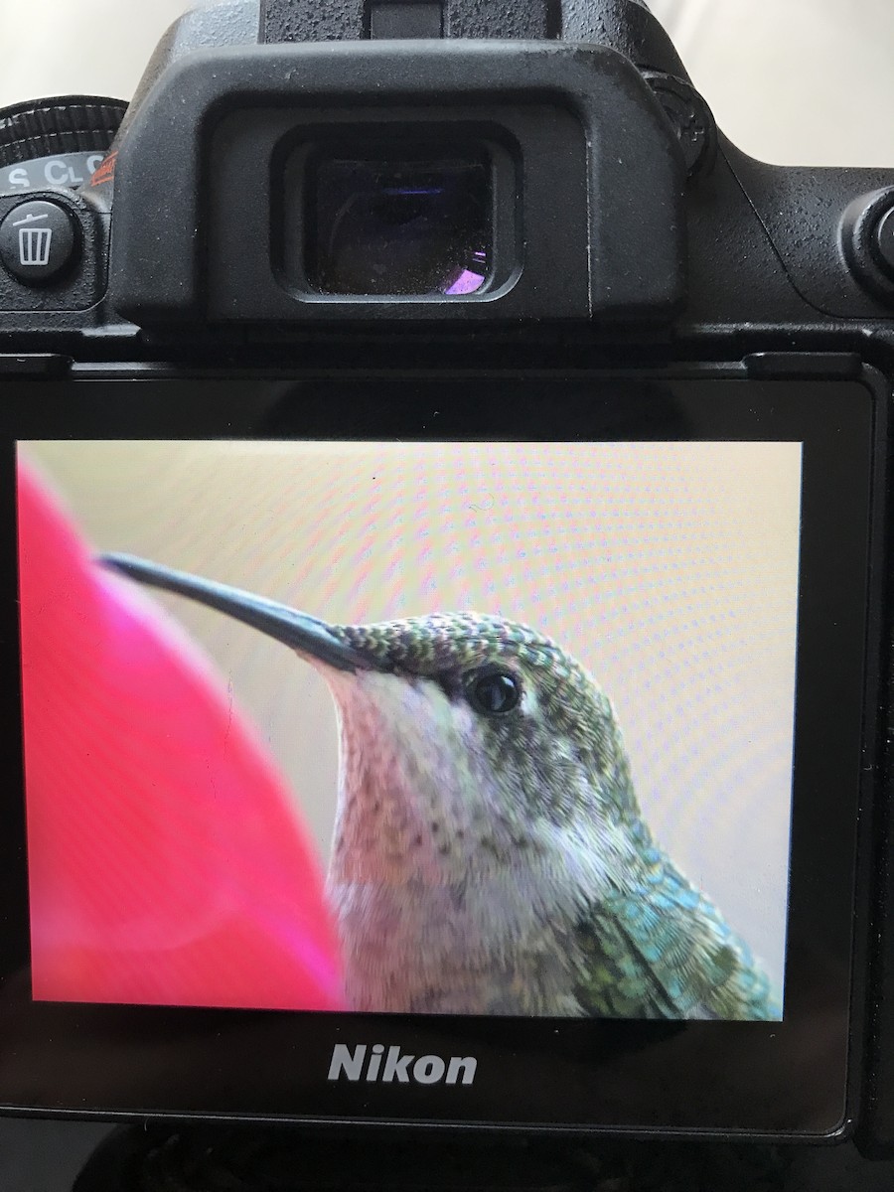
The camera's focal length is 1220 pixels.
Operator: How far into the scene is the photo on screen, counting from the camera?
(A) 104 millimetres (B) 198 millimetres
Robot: (A) 104 millimetres
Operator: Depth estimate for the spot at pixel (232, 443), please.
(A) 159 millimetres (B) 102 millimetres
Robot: (B) 102 millimetres
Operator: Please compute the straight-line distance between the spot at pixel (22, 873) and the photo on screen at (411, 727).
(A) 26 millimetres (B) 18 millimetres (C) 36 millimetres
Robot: (C) 36 millimetres
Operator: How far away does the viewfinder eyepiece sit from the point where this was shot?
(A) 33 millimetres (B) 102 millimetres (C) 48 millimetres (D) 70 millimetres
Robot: (B) 102 millimetres
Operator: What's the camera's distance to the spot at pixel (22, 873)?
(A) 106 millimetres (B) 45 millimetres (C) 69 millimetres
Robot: (A) 106 millimetres
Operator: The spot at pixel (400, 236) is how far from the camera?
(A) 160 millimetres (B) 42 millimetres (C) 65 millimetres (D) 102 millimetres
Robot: (D) 102 millimetres
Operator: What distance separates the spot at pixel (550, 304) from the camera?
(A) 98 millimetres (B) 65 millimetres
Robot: (A) 98 millimetres
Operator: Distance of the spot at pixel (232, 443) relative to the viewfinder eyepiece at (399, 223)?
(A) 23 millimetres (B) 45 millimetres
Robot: (A) 23 millimetres
